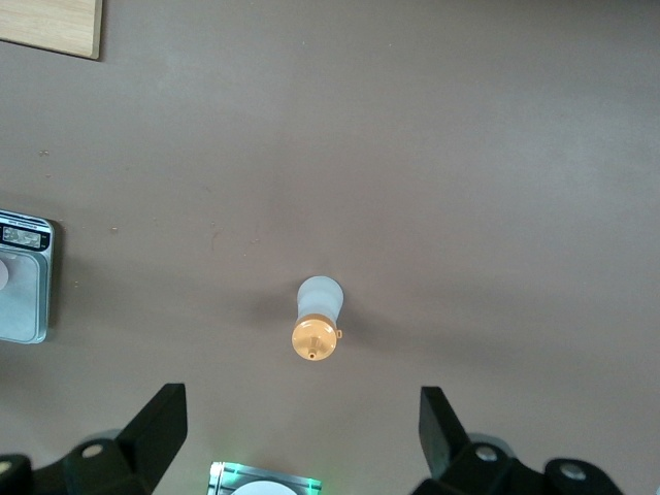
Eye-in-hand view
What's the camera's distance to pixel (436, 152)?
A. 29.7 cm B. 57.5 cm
B.
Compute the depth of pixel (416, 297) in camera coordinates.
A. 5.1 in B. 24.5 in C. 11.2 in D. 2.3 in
B.
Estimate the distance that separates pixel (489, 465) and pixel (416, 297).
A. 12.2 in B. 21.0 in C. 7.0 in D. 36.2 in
B.
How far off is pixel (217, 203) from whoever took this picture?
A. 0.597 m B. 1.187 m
A.
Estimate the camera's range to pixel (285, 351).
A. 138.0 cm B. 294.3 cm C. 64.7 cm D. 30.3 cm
C.
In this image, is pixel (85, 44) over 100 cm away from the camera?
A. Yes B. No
B.
